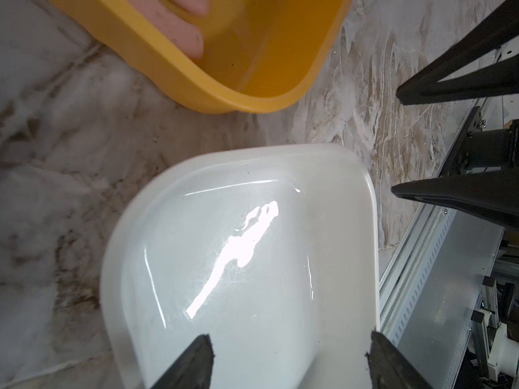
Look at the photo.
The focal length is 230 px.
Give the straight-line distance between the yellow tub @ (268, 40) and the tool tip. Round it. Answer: 18 cm.
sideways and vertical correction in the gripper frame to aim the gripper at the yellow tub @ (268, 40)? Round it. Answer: Left: 2 cm / up: 12 cm.
